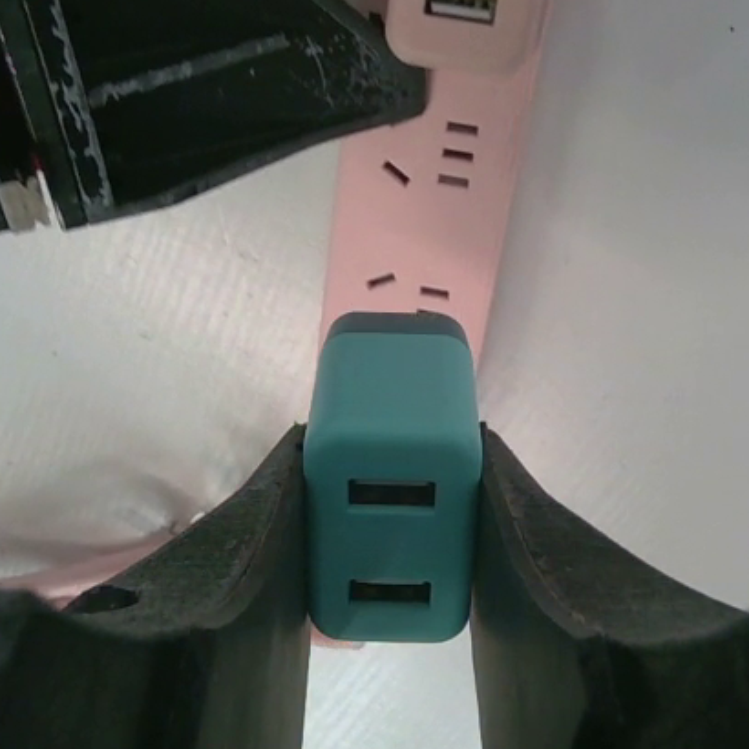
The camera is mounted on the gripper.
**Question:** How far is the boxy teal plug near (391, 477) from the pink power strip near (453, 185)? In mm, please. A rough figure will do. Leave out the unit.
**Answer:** 98

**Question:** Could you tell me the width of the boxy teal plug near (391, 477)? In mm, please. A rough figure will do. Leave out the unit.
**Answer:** 26

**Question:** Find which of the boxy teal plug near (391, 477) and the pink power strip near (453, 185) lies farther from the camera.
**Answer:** pink power strip

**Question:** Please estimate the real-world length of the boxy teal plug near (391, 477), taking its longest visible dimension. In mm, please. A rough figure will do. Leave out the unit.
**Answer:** 56

